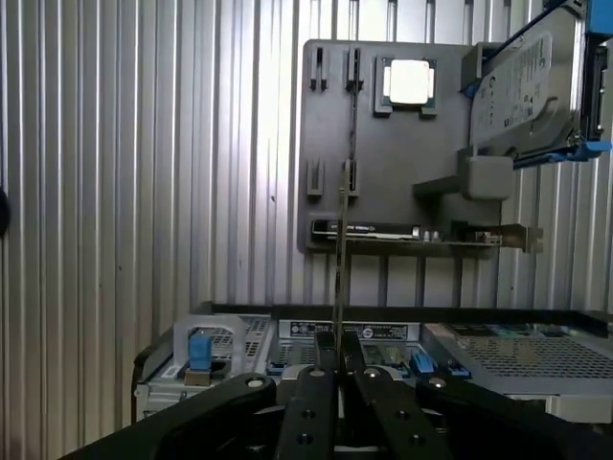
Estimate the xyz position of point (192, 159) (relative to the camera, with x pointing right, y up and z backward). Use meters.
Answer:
(-0.118, 0.077, -0.390)

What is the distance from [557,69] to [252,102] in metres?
0.264

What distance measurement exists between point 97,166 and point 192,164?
0.324ft

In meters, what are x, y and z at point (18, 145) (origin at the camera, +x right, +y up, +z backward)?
(-0.299, 0.093, -0.389)

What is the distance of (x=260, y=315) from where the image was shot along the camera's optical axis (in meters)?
0.391

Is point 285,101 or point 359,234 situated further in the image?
point 285,101

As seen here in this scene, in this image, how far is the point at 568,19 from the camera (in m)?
0.247

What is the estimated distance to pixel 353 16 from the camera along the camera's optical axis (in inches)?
15.19

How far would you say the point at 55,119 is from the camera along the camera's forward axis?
0.388 m

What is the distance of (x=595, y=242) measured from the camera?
0.395 m

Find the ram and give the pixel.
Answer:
[341,249]

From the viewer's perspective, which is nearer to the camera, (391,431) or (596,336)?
(391,431)

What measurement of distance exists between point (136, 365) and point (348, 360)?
0.545ft

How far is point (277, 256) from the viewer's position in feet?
1.286

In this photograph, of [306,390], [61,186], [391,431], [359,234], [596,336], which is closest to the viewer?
[391,431]

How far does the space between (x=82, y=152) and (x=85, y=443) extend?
307 mm

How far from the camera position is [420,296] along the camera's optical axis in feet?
1.296

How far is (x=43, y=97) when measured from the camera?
387 millimetres
